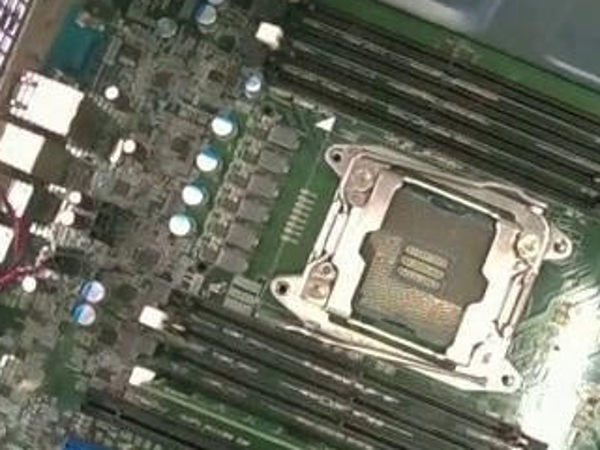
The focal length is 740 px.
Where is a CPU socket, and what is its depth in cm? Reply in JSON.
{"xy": [417, 280], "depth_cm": 28.6}
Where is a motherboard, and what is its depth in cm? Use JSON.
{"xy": [375, 270], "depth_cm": 28.6}
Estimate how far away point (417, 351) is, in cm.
28.4
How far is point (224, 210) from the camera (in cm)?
28.9
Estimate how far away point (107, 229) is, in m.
0.28
